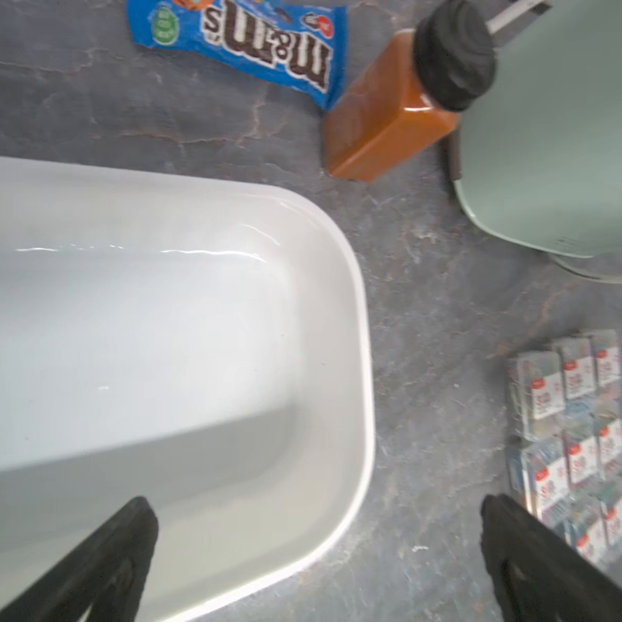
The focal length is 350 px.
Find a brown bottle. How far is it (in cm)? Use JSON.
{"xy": [430, 72], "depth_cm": 15.9}
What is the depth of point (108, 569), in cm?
7.4
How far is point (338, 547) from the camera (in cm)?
24.1
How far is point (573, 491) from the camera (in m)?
0.331
